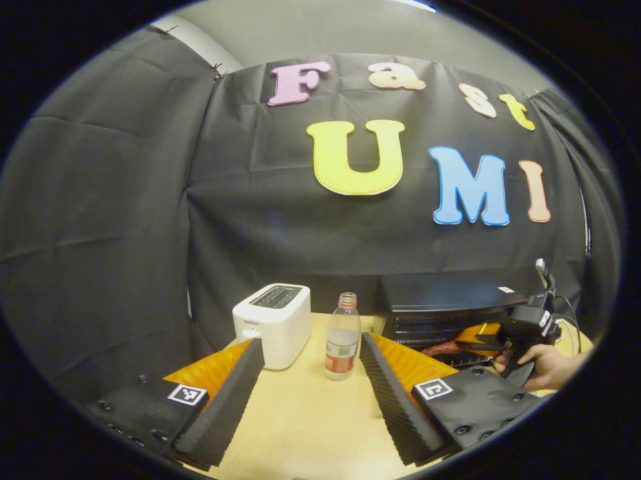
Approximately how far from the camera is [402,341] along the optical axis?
1.227 feet

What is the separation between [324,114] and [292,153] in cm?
23.5

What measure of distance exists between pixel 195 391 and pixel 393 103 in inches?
39.13

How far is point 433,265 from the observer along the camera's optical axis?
2.249ft

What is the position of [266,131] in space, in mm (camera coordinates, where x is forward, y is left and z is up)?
(743, 208, 502)

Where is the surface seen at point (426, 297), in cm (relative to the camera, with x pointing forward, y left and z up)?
(41.2, -23.4, -14.1)

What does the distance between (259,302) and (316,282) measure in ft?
0.973

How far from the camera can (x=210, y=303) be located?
2.681 ft

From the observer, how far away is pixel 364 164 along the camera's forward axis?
70.6cm

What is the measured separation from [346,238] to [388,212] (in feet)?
0.577

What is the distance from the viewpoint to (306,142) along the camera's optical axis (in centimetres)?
71.8

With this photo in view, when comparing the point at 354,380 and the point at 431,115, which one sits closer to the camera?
the point at 354,380

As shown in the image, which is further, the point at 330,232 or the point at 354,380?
the point at 330,232

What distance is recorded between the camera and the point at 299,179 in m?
0.720

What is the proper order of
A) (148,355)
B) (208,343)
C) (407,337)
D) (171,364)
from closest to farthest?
(407,337), (148,355), (171,364), (208,343)

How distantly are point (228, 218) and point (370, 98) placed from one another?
803 mm

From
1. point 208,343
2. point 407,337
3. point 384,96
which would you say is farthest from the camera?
point 208,343

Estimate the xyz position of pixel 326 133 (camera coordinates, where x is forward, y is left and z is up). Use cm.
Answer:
(70.4, -3.1, 45.0)

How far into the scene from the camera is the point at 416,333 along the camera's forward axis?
1.200ft

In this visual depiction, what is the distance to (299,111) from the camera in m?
0.721

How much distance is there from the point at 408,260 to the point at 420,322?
373 mm

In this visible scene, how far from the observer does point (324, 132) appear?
70.6 centimetres

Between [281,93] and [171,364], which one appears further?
[281,93]
